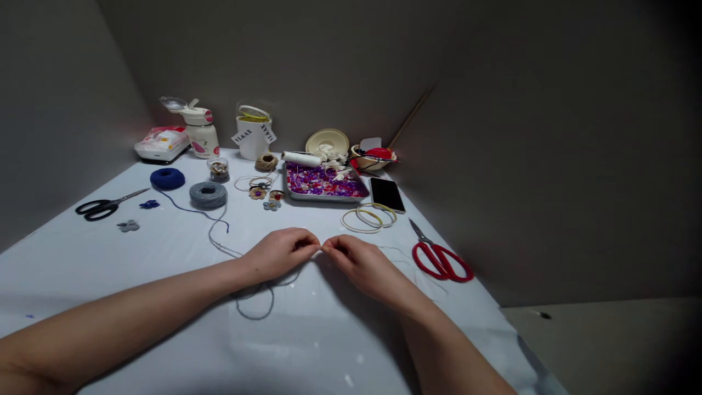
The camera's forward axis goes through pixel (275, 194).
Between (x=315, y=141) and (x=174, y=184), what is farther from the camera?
(x=315, y=141)

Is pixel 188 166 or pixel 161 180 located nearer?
pixel 161 180

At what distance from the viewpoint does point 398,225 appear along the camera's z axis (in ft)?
1.271

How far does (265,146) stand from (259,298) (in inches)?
20.25

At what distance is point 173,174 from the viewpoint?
42.5 centimetres

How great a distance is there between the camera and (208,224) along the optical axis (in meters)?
0.351

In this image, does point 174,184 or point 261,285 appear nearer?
point 261,285

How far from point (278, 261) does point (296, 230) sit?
0.064 m

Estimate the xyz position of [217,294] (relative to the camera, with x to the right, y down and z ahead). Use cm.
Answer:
(-6.8, 15.6, 20.6)

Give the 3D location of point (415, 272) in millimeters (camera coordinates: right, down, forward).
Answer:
(241, 178, 299)

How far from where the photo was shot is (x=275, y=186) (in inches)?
18.37

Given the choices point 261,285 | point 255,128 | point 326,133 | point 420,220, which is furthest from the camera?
point 326,133

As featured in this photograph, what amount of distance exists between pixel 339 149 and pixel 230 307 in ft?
1.954

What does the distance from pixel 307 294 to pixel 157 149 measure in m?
0.575

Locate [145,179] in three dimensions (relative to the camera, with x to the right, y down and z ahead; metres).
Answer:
(-0.341, -0.053, 0.459)

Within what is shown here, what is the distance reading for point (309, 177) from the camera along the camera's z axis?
0.496m

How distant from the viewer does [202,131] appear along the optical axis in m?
0.500

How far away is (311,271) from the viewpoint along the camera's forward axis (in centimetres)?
28.5

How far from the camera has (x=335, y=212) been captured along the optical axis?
1.330 feet

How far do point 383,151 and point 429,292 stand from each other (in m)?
0.458

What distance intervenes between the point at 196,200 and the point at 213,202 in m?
0.034

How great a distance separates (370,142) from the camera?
580 millimetres

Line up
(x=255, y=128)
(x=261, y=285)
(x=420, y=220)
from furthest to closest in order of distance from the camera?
1. (x=255, y=128)
2. (x=420, y=220)
3. (x=261, y=285)
